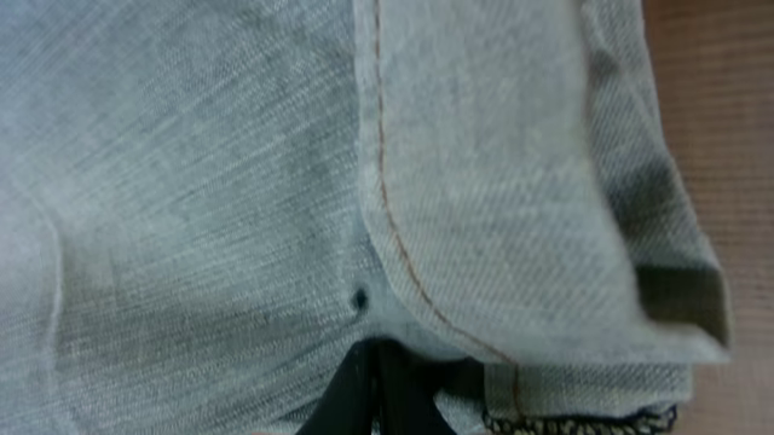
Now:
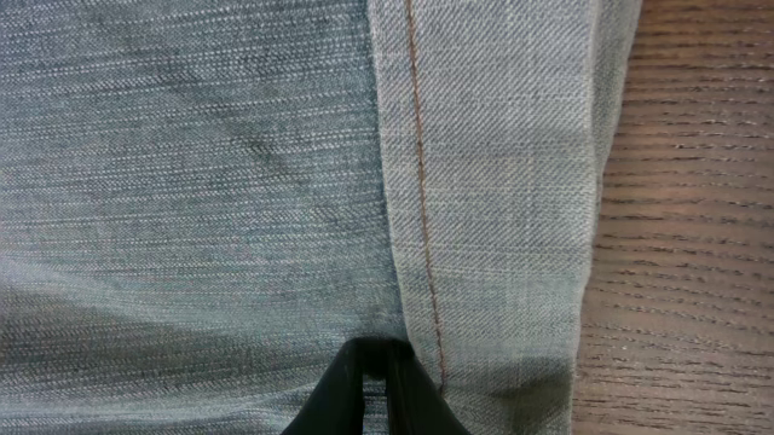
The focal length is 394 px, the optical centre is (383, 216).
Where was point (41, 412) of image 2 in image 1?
out of view
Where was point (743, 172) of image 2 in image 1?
out of view
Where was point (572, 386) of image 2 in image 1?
out of view
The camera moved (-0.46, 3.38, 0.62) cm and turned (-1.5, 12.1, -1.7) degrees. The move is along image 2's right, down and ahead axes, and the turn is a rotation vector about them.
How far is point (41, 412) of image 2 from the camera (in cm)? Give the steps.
Same point in image 1: out of view, so can't triangulate
Depth: about 11.5 cm
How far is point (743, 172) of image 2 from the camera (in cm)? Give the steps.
Same point in image 1: out of view, so can't triangulate
Depth: about 7.8 cm
